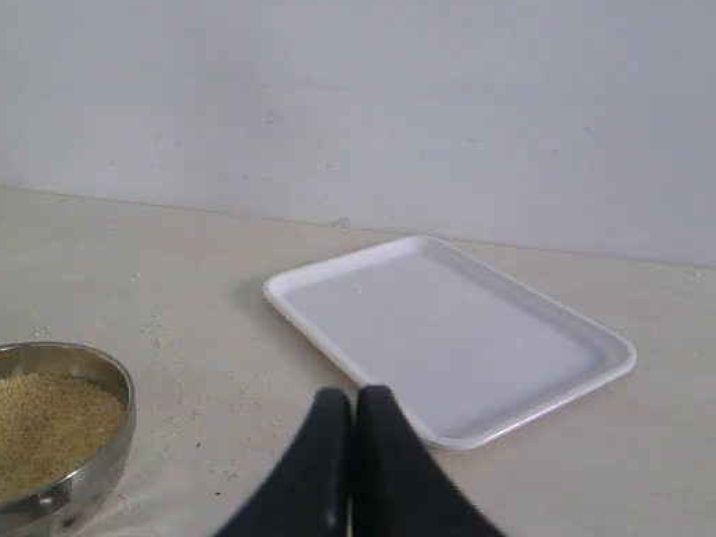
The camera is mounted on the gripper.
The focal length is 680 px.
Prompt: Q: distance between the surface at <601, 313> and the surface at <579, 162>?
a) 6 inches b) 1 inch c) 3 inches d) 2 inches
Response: a) 6 inches

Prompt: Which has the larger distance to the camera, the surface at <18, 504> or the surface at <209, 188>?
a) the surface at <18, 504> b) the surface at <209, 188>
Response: b) the surface at <209, 188>

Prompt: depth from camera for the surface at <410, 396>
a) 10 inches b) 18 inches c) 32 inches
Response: b) 18 inches

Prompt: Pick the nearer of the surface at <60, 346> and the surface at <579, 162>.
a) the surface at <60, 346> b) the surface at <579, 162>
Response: a) the surface at <60, 346>

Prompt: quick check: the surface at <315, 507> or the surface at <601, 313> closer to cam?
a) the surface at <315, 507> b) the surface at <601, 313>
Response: a) the surface at <315, 507>

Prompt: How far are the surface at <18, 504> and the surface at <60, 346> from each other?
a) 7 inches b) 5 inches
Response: b) 5 inches

